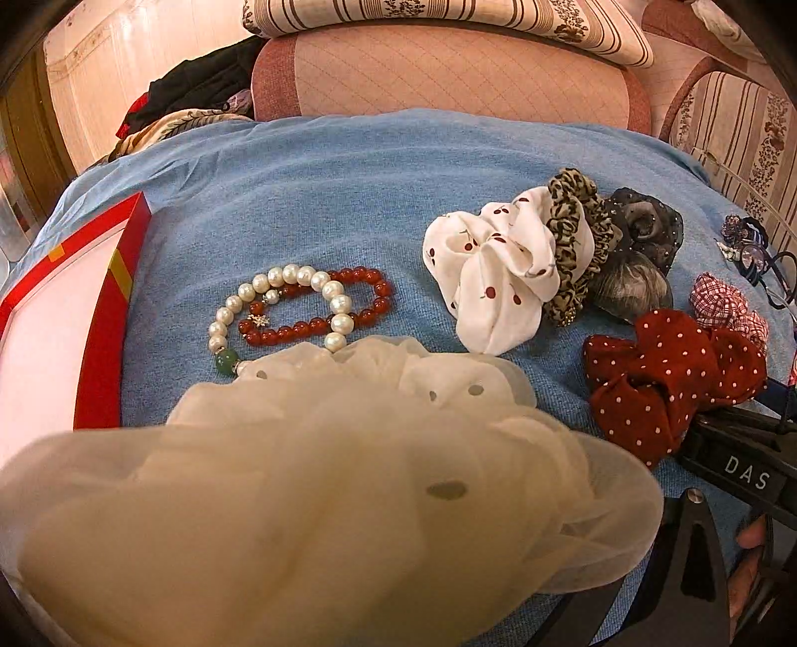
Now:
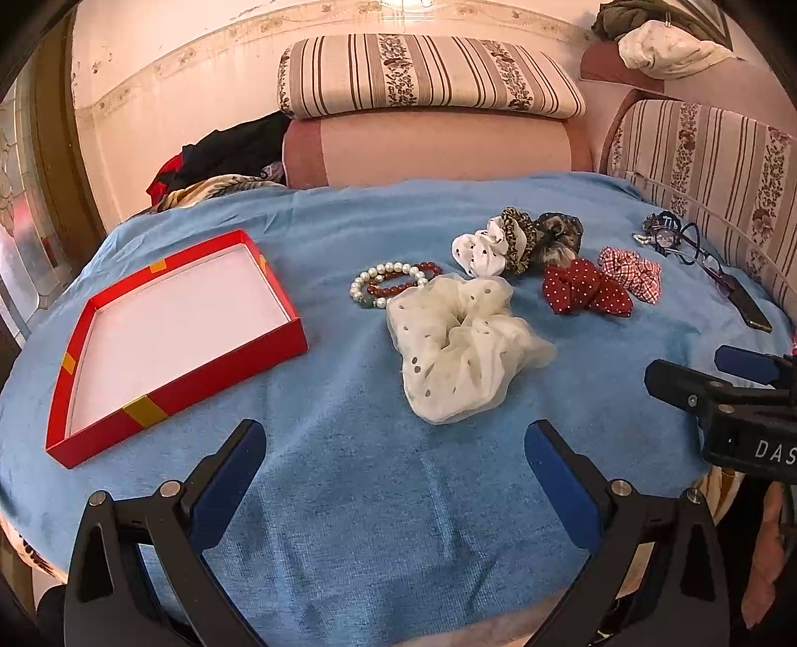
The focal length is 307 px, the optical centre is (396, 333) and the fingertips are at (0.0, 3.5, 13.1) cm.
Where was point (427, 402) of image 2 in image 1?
out of view
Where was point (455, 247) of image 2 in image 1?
[429, 243]
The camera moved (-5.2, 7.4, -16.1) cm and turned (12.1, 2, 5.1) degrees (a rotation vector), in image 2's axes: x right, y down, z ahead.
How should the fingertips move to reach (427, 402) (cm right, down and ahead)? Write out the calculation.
In image 1: out of view, so can't triangulate
Estimated depth: about 16.4 cm
Right of the camera = (x - centre x) * depth / focal length = (427 - 396) * 16.4 / 307 = 1.7 cm
Down from the camera = (y - centre y) * depth / focal length = (402 - 333) * 16.4 / 307 = 3.7 cm
Offset = (right, down, depth) - fingertips = (1.7, 3.7, 16.4) - (0.0, 3.5, 13.1) = (1.7, 0.2, 3.3) cm
If I closed now, would that point be between the fingertips? no
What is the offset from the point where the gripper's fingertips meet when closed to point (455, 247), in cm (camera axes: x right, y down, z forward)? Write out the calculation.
In image 1: (429, 243)
Lens distortion: small
Corrected for the turn = (429, 243) rotated by (-12.1, -2, -5.1) degrees = (412, 308)
Shift in y = 308 - 247 = 61 px
Pixels from centre = 308 - 333 = -25 px
Depth = (focal length * move down - pixels from centre * move ahead) / shift = (307 * 7.4 - (-25) * (-16.1)) / 61 = (2271.8 - 402.5) / 61 = 1869.3 / 61 = 30.6 cm
Right of the camera: about 6.1 cm
Down from the camera: about -9.0 cm
Offset = (right, down, depth) - fingertips = (6.1, -9.0, 30.6) - (0.0, 3.5, 13.1) = (6.1, -12.5, 17.5) cm
If I closed now, would that point be between the fingertips? no
